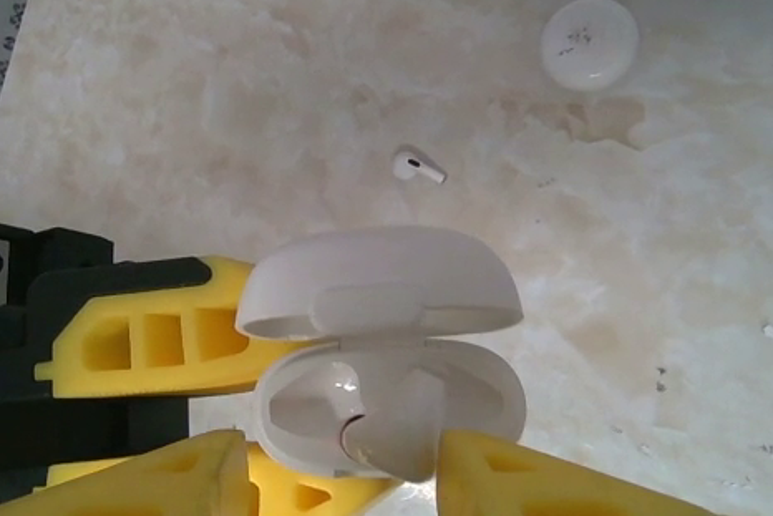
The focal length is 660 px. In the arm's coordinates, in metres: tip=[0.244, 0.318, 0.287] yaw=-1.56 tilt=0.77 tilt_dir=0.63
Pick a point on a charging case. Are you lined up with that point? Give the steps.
Charging case: at (471, 382)
Where the gripper would land, going straight down: (366, 451)
Offset right in the image: about 0.013 m
Offset up in the image: about 0.010 m
Image right, in the arm's axes = (cos(yaw), sin(yaw)) = (cos(-1.56), sin(-1.56)) = (0.011, -1.000)
Image up, in the arm's axes = (-sin(yaw), cos(yaw)) = (1.000, 0.011)
Move = offset right * image right + offset up * image up = 0.013 * (0.011, -1.000) + 0.010 * (1.000, 0.011) = (0.010, -0.013) m
New position = tip + move = (0.244, 0.318) + (0.010, -0.013) = (0.254, 0.305) m
Length of the move = sqrt(0.010^2 + (-0.013)^2) = 0.016 m
Lined up (within 0.02 m)? 0.016 < 0.02, so yes
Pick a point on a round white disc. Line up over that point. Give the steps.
Round white disc: at (588, 38)
Where the gripper would land, going straight down: (366, 451)
Offset right in the image: about 0.006 m
Offset up in the image: about 0.161 m
Image right, in the arm's axes = (cos(yaw), sin(yaw)) = (cos(-1.56), sin(-1.56)) = (0.011, -1.000)
Image up, in the arm's axes = (-sin(yaw), cos(yaw)) = (1.000, 0.011)
Move = offset right * image right + offset up * image up = 0.006 * (0.011, -1.000) + 0.161 * (1.000, 0.011) = (0.161, -0.004) m
New position = tip + move = (0.244, 0.318) + (0.161, -0.004) = (0.405, 0.314) m
Length of the move = sqrt(0.161^2 + (-0.004)^2) = 0.161 m
Already lined up (within 0.02 m)? 0.161 >= 0.02, so no
